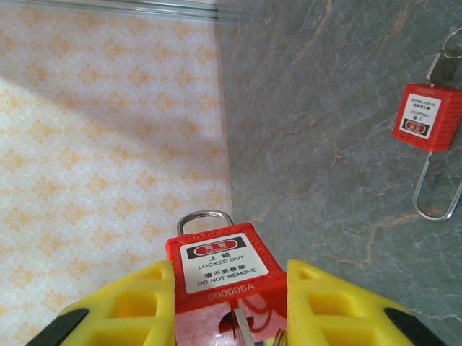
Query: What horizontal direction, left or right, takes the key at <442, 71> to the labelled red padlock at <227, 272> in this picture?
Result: left
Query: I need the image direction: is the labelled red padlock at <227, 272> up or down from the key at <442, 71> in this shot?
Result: down
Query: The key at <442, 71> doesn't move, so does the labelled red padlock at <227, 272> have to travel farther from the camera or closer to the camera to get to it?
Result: farther
